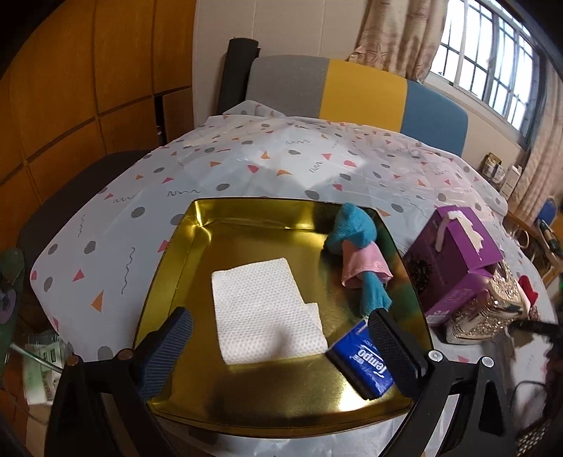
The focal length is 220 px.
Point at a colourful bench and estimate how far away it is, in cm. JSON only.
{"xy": [352, 88], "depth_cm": 74.4}
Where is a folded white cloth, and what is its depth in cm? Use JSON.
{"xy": [264, 309], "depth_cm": 22.4}
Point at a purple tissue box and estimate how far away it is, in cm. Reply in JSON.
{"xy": [457, 253], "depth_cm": 16.8}
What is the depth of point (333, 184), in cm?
45.3
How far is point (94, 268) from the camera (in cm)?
24.8
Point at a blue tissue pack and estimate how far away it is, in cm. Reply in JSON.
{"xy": [362, 358], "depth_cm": 17.0}
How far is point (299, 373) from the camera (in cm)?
18.4
